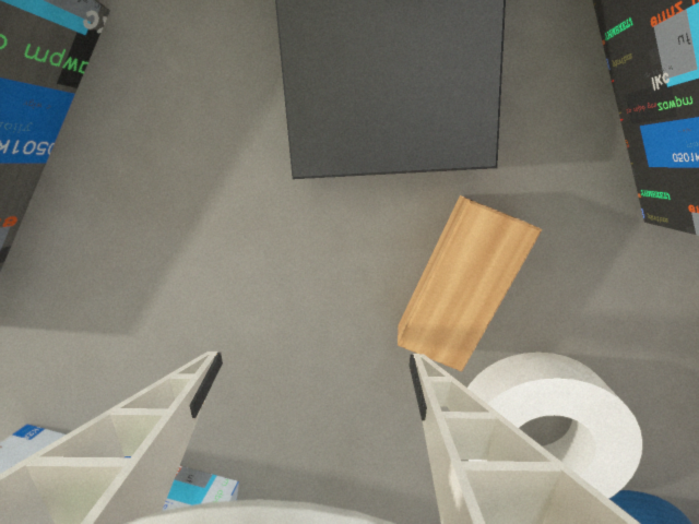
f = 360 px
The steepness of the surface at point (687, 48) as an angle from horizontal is 90°.
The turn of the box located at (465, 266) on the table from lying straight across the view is 69°.
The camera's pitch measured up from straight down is 17°.
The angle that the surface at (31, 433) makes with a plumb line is 0°.
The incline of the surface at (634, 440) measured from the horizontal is 0°.
